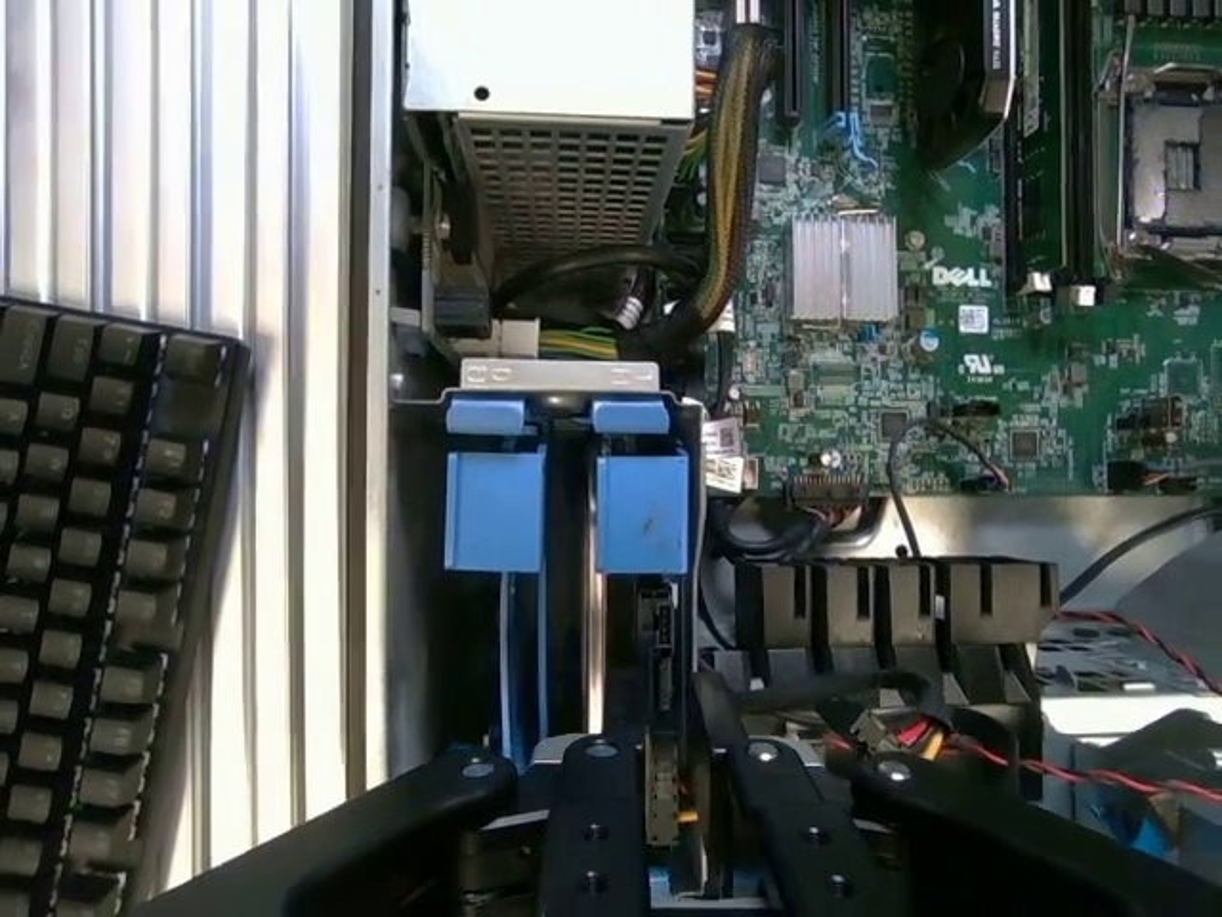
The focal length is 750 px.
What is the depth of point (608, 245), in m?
0.226
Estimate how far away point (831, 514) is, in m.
0.307
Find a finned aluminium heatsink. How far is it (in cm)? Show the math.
Pixel: (842, 258)
Opposite edges: (787, 269), (898, 269)
Size in pixels = 898 − 787 = 111 px
Real size ≈ 4.6 cm
Distance from the camera = focal length × real size / size in pixels = 750 × 4.6 / 111 = 31.1 cm
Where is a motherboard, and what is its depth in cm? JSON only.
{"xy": [1007, 295], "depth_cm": 32.0}
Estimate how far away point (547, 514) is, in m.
0.178
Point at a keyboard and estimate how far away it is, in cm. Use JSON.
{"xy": [121, 411], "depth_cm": 28.1}
